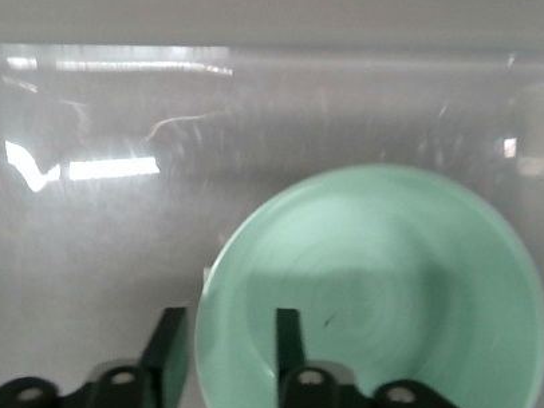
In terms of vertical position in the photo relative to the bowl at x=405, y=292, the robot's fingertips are further down.
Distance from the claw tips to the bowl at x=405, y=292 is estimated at 3.8 inches.
